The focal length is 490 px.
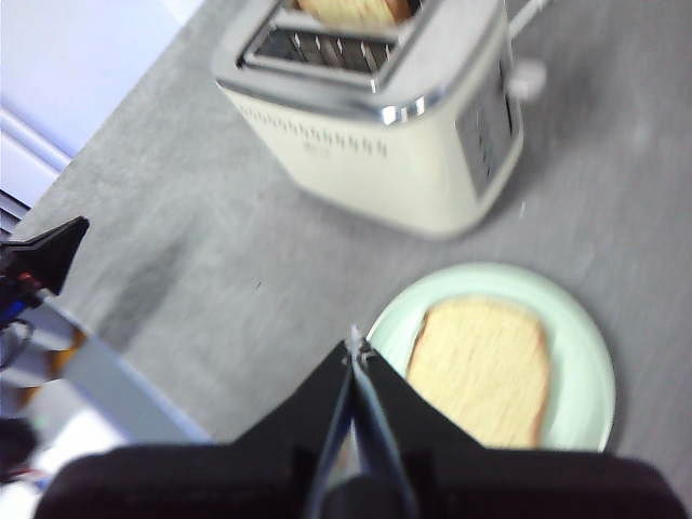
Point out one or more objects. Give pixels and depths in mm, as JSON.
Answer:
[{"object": "plate", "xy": [584, 346], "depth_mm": 379}]

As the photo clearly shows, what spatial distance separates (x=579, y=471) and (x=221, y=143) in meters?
0.701

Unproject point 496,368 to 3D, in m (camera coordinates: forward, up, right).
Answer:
(0.389, -0.088, 0.113)

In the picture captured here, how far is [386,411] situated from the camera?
0.090 meters

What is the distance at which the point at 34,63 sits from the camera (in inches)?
50.12

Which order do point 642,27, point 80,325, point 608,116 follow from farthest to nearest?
1. point 80,325
2. point 642,27
3. point 608,116

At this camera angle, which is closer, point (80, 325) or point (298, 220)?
point (298, 220)

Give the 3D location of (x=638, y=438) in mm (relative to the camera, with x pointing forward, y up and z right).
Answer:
(353, -130, 205)

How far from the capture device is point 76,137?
4.700 ft

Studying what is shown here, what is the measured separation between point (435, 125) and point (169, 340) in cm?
39.1

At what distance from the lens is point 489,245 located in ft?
1.534

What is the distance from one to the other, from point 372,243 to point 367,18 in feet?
0.706

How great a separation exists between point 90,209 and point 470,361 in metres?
0.616

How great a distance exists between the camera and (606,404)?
1.142 feet

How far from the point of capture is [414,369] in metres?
0.418

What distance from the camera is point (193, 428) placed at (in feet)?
1.621

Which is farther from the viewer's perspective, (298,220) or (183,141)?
(183,141)

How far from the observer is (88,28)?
4.342 ft
